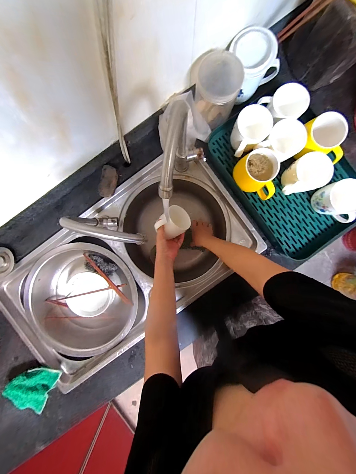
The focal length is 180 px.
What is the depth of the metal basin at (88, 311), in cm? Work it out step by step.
Opposite edges: (80, 242), (80, 358)
Real size ≈ 38.5 cm
Size in pixels = 358 - 242 = 116 px
Distance = focal length × real size / size in pixels = 180 × 38.5 / 116 = 59.7 cm
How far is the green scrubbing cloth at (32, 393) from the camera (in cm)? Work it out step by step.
Opposite edges: (42, 366), (19, 409)
Real size ≈ 14.1 cm
Size in pixels = √((42 - 19)² + (409 - 366)²) = 49 px
Distance = focal length × real size / size in pixels = 180 × 14.1 / 49 = 51.8 cm
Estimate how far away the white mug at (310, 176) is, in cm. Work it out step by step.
Opposite edges: (282, 174), (333, 174)
Real size ≈ 13.1 cm
Size in pixels = 333 - 282 = 51 px
Distance = focal length × real size / size in pixels = 180 × 13.1 / 51 = 46.2 cm
